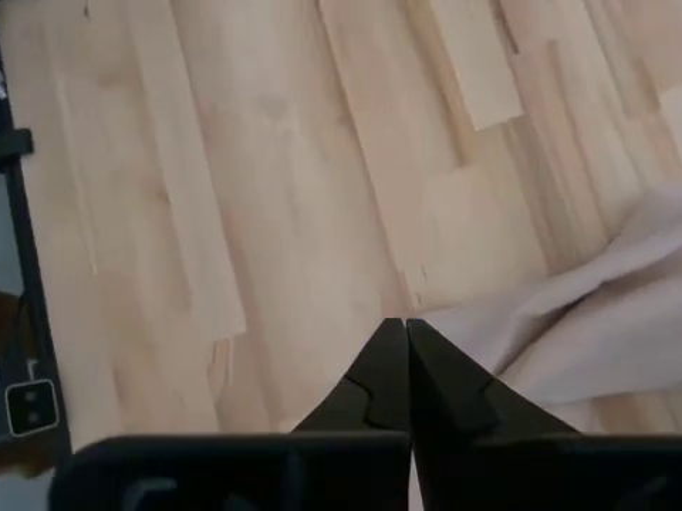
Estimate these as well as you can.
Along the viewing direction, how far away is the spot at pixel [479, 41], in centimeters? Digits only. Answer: 38.1
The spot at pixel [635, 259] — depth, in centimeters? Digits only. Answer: 28.6
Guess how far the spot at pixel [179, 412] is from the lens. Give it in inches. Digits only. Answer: 16.2
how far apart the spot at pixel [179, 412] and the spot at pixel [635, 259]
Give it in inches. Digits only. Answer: 14.9
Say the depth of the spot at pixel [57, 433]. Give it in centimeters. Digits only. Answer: 42.8
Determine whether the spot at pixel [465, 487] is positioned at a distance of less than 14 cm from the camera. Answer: yes
